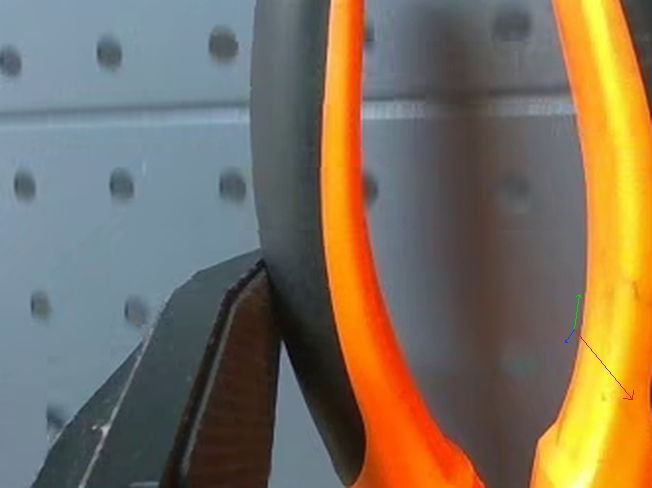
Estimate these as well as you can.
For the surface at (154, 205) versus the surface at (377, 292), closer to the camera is the surface at (377, 292).
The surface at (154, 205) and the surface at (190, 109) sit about 19mm from each other.
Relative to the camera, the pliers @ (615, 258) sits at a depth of 84mm.
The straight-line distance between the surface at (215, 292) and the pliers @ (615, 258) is 44mm.
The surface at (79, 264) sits 155mm from the camera.
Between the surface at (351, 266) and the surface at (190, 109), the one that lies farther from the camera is the surface at (190, 109).
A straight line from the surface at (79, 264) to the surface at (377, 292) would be 85mm long.
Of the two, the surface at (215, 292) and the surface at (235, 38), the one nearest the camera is the surface at (215, 292).
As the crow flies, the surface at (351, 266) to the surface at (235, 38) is 62mm.
